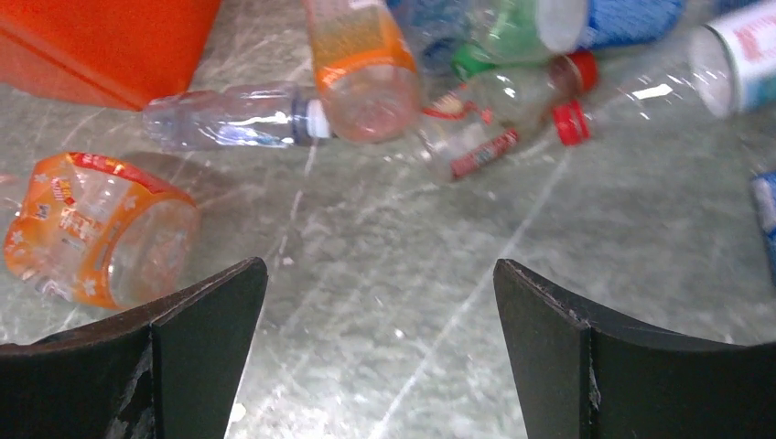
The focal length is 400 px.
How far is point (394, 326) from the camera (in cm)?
30.9
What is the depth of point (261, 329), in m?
0.327
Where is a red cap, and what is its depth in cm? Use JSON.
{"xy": [572, 130], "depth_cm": 29.8}
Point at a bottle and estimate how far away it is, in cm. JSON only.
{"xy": [367, 82], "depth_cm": 25.8}
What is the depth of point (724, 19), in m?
0.251
